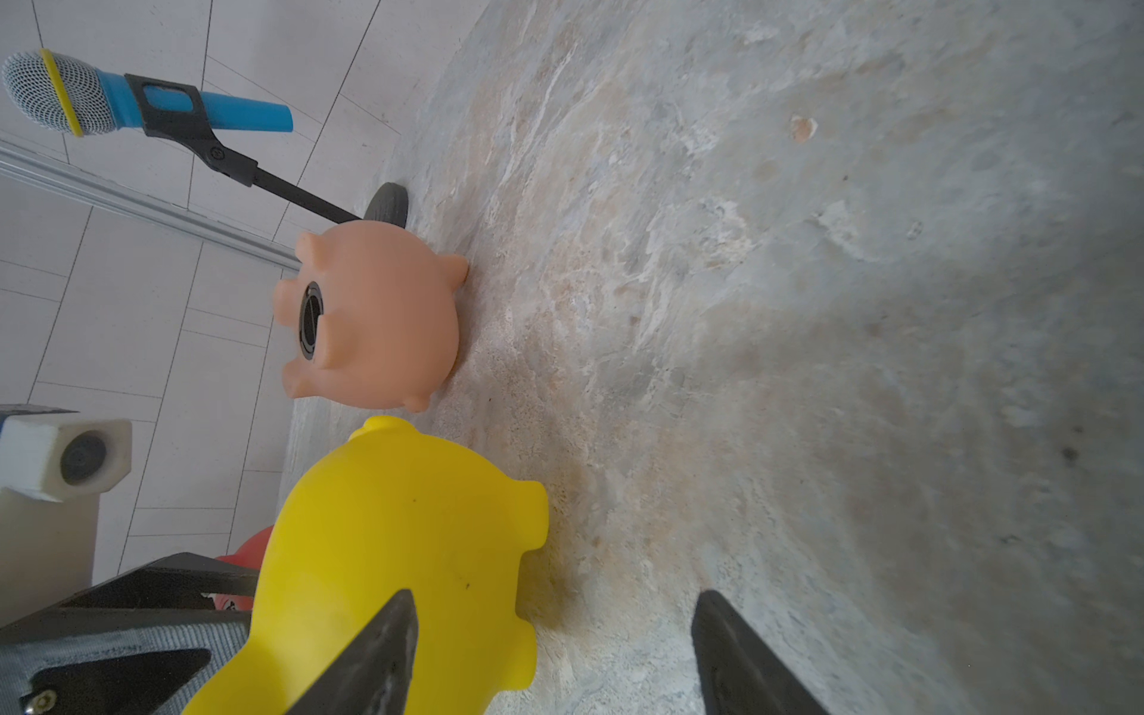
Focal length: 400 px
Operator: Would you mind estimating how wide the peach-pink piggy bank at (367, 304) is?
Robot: Approximately 0.12 meters.
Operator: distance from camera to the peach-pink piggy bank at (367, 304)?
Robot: I'd estimate 0.23 meters.
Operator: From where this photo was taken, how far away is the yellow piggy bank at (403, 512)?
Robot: Estimated at 0.14 meters.
